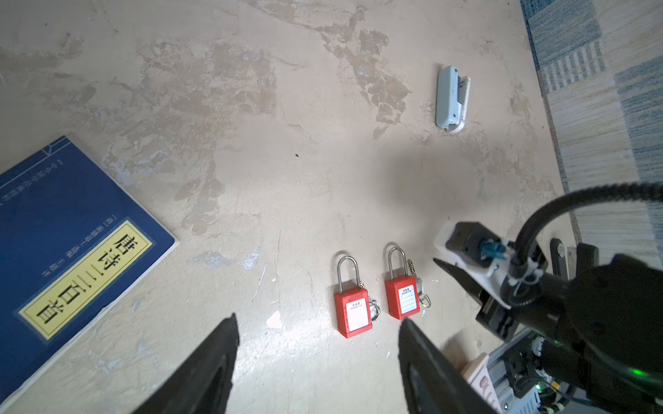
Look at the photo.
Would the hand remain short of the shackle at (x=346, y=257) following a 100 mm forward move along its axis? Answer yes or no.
yes
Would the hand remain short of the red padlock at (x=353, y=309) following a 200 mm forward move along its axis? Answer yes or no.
no
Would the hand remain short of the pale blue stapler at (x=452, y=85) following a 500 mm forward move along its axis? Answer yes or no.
no
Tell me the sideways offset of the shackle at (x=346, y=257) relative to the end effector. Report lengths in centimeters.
4.0 cm to the right
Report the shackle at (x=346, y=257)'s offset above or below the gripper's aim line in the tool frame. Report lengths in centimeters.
11.2 cm down
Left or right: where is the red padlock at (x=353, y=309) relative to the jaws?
right
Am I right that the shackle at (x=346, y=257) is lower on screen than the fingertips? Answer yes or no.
no
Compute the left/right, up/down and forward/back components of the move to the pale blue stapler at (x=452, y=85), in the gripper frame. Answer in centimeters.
23.2 cm to the right, 7.5 cm up, 36.7 cm forward
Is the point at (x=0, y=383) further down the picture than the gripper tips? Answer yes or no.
yes
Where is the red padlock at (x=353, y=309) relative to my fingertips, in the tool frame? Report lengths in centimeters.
4.5 cm to the right, 14.8 cm down, 13.3 cm forward
